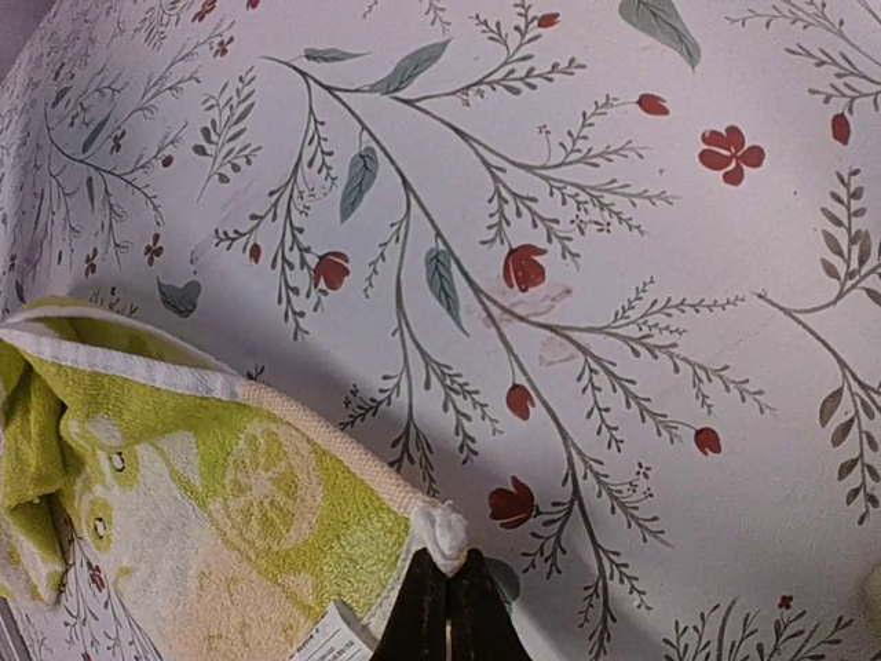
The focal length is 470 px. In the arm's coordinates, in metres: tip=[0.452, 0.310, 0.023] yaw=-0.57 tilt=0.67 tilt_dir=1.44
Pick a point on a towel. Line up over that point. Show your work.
Towel: at (230, 512)
Spot straight below the gripper: (465, 550)
Offset right in the image ≈ -0.072 m
Offset up in the image ≈ 0.003 m
Image right, in the arm's axes = (cos(yaw), sin(yaw)) = (cos(-0.57), sin(-0.57)) = (0.842, -0.540)
Image up, in the arm's axes = (-sin(yaw), cos(yaw)) = (0.540, 0.842)
Move = offset right × image right + offset up × image up = -0.072 × (0.842, -0.540) + 0.003 × (0.540, 0.842) = (-0.059, 0.041) m
New position = tip + move = (0.452, 0.310) + (-0.059, 0.041) = (0.393, 0.351) m
Distance to move = √((-0.059)² + 0.041²) = 0.072 m
Lined up to begin with (within 0.02 m)? 0.072 ≥ 0.02, so no
